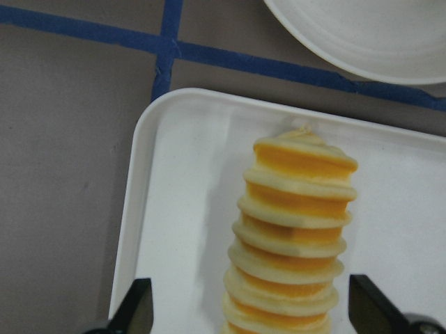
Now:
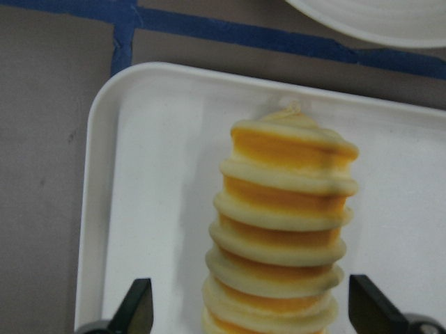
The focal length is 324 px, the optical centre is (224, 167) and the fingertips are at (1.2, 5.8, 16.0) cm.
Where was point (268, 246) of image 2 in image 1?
[284, 240]
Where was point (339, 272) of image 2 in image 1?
[340, 265]
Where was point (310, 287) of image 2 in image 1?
[317, 276]
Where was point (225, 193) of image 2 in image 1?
[248, 197]
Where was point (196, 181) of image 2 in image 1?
[219, 186]
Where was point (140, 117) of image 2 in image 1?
[175, 132]
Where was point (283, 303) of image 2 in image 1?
[296, 288]
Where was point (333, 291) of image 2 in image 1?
[335, 281]
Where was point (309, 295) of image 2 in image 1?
[316, 282]
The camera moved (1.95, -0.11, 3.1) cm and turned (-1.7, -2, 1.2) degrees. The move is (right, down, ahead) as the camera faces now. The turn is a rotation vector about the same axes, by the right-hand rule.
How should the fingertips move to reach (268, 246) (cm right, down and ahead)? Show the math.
Match in image 1: (284, 240)
Lens distortion: small
Corrected for the turn = (284, 240) rotated by (1.7, 2, -1.2) degrees = (297, 229)
Disparity in x = 297 - 268 = 29 px
Pixels from centre = 297 - 224 = 73 px
Depth = (focal length * move right - pixels from centre * move ahead) / disparity = (324 * 1.95 - 73 * 3.1) / 29 = (631.8 - 226.3) / 29 = 405.5 / 29 = 14.0 cm
Right of the camera = (x - centre x) * depth / focal length = (268 - 224) * 14.0 / 324 = 1.9 cm
Down from the camera = (y - centre y) * depth / focal length = (246 - 167) * 14.0 / 324 = 3.4 cm
Offset = (right, down, depth) - fingertips = (1.9, 3.4, 14.0) - (1.2, 5.8, 16.0) = (0.7, -2.4, -2.0) cm
Between the fingers? no
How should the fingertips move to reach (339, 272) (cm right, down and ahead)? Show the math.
Match in image 1: (340, 265)
Lens distortion: small
Corrected for the turn = (340, 265) rotated by (1.7, 2, -1.2) degrees = (354, 253)
Disparity in y = 253 - 272 = -19 px
Pixels from centre = 253 - 167 = 86 px
Depth = (focal length * move down - pixels from centre * move ahead) / disparity = (324 * (-0.11) - 86 * 3.1) / (-19) = (-35.64 - 266.6) / (-19) = -302.24 / (-19) = 15.9 cm
Right of the camera = (x - centre x) * depth / focal length = (339 - 224) * 15.9 / 324 = 5.6 cm
Down from the camera = (y - centre y) * depth / focal length = (272 - 167) * 15.9 / 324 = 5.2 cm
Offset = (right, down, depth) - fingertips = (5.6, 5.2, 15.9) - (1.2, 5.8, 16.0) = (4.4, -0.6, -0.1) cm
Between the fingers? maybe
